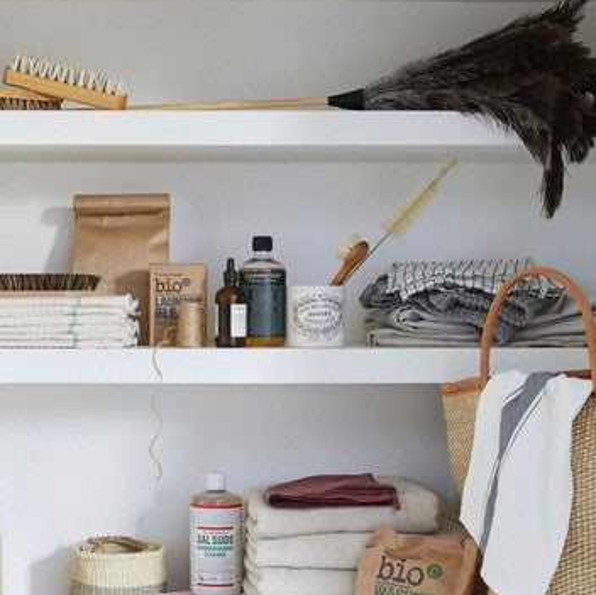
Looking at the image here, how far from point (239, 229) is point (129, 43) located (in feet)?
1.33

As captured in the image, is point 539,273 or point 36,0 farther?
point 36,0

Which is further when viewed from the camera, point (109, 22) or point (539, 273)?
point (109, 22)

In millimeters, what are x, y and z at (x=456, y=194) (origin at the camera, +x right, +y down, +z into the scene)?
(299, -195, 2525)

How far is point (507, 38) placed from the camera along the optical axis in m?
2.17

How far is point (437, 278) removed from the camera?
7.30 feet

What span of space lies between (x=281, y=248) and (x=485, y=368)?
0.59 m

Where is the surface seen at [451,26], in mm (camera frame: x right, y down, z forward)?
(288, -510, 2520)

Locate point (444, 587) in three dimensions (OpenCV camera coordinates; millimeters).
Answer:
(226, 448, 2040)

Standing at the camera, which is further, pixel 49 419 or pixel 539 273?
pixel 49 419

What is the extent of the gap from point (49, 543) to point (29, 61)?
90 centimetres

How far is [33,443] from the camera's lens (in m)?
2.45

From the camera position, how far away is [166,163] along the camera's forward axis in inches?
97.8

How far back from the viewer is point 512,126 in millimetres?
2146

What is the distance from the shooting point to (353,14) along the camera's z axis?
8.23ft

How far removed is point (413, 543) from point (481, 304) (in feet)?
1.38

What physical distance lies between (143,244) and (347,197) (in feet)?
1.33

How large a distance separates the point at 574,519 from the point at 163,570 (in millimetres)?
791

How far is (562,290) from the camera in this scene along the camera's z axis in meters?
2.29

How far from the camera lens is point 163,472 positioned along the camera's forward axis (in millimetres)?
2474

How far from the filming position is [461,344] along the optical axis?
88.1 inches
